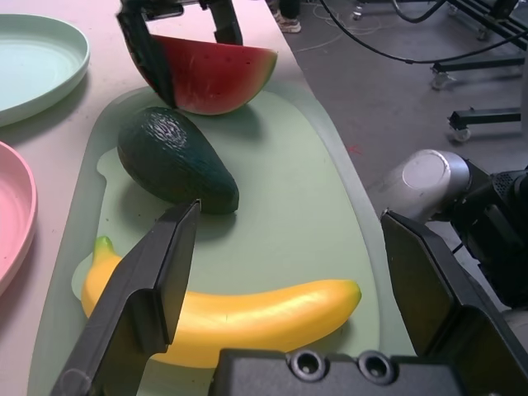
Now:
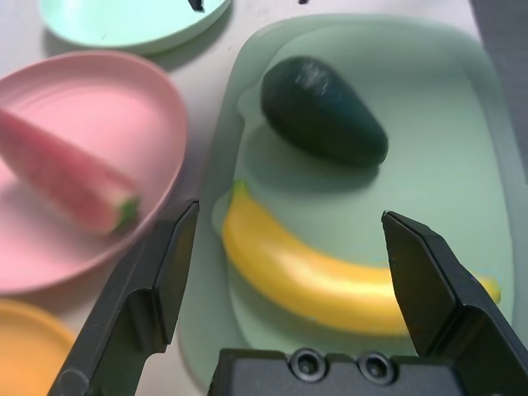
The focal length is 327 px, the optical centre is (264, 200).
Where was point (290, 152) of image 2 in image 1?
[156, 203]
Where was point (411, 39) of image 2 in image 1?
[255, 97]
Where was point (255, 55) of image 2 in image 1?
[114, 121]
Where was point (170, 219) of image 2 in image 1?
on the gripper
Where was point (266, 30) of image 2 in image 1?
[123, 99]
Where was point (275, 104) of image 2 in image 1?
[129, 156]
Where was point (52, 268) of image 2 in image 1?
out of view
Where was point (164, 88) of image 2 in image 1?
[9, 158]
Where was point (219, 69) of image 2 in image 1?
[76, 136]
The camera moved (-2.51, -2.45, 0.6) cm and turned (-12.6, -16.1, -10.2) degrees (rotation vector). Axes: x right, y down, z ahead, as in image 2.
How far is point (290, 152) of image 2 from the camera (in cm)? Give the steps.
Match in image 1: (156, 203)
Lens distortion: small
Corrected for the turn = (156, 203) rotated by (12.6, 16.1, 10.2) degrees = (257, 121)
Disparity in x = 257 - 290 = -33 px
Pixels from centre = 257 - 264 = -7 px
Depth = (focal length · move right - pixels from centre · move ahead) / disparity = (327 · (-2.51) - (-7) · 0.6) / (-33) = (-820.77 - (-4.2)) / (-33) = -816.57 / (-33) = 24.7 cm
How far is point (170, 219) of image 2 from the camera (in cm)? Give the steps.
Match in image 1: it moves with the camera, so can't triangulate
Estimated depth ≈ 10.4 cm
